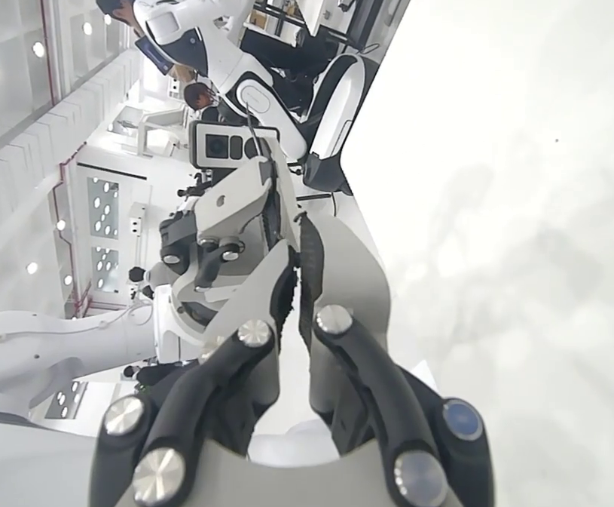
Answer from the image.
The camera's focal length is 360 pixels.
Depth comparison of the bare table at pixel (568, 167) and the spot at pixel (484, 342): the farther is the spot at pixel (484, 342).
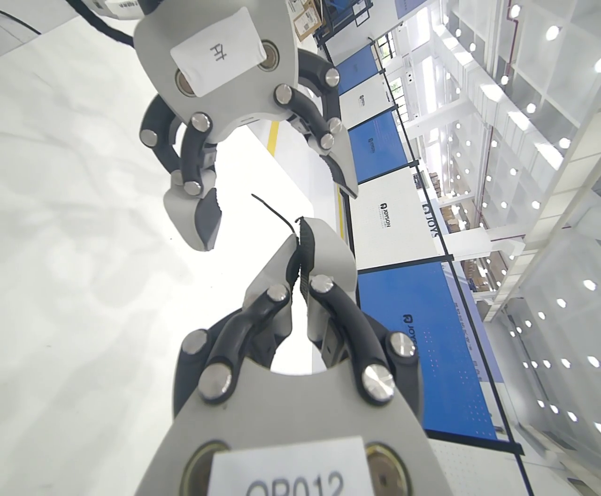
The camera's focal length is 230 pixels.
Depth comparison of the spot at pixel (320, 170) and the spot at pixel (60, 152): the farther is the spot at pixel (320, 170).
